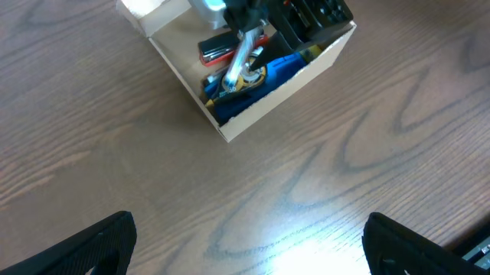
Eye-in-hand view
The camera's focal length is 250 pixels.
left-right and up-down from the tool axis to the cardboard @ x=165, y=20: 129 mm to the left, 68 mm up
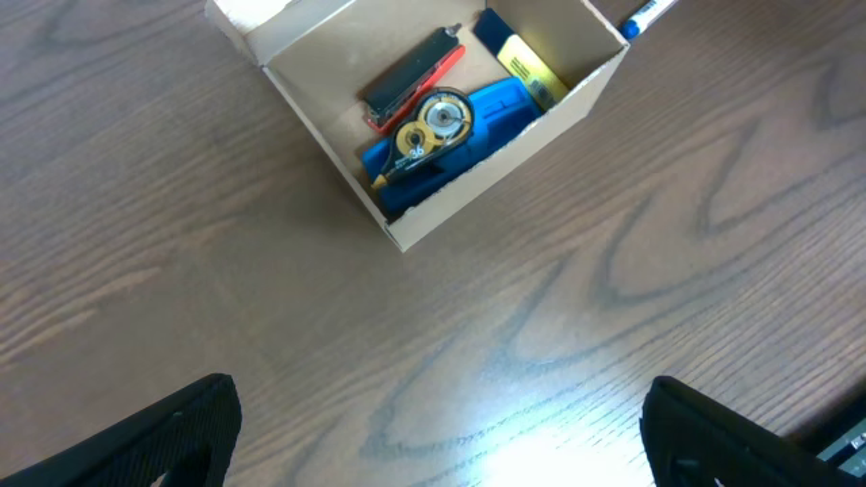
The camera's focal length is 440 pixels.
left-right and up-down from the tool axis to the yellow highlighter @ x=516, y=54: 65 mm to the right, 54 mm up
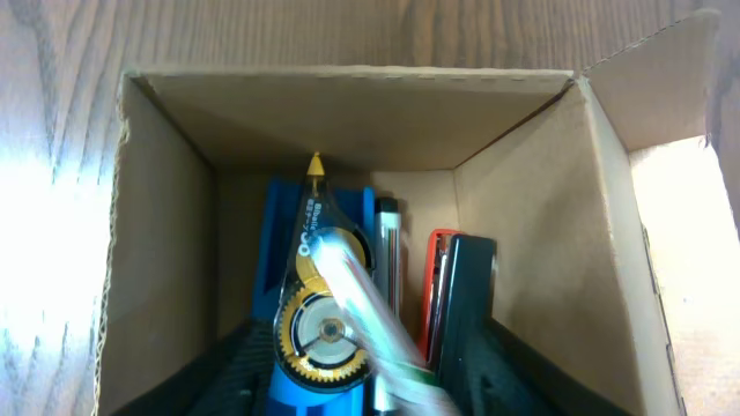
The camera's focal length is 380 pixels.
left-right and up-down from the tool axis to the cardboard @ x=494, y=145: 59 mm to the right, 24 mm up
